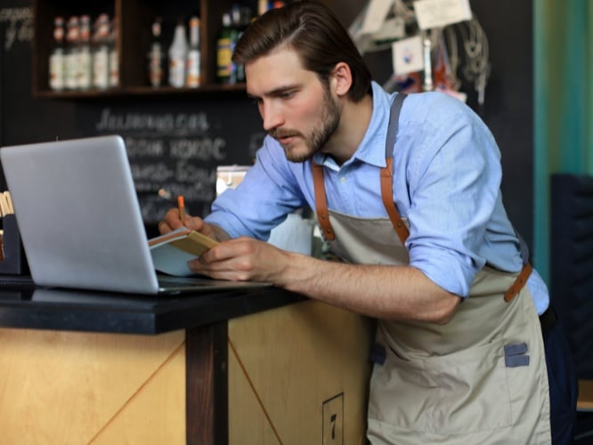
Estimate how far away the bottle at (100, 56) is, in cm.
421.5
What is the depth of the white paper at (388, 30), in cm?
335.4
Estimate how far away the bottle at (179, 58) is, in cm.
410.5
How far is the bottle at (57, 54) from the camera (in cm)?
427.3
